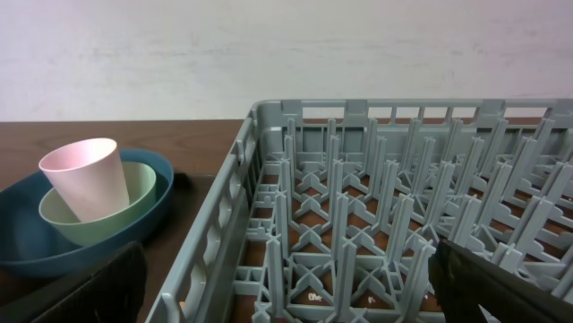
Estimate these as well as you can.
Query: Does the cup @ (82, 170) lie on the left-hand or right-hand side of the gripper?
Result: Left.
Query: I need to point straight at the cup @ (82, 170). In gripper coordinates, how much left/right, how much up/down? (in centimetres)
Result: Aligning the claw with the cup @ (82, 170) in the gripper's own frame takes 20.5 centimetres left and 5.9 centimetres down.
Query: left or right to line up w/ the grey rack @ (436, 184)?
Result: Looks like right.
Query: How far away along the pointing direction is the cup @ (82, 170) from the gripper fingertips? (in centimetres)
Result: 18.9 centimetres.
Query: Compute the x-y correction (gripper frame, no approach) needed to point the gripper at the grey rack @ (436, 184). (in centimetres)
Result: The gripper should go 15.3 centimetres right and 7.3 centimetres down.
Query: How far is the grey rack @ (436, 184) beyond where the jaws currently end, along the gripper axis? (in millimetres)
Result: About 186 millimetres.
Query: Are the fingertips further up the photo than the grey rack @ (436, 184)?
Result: No.
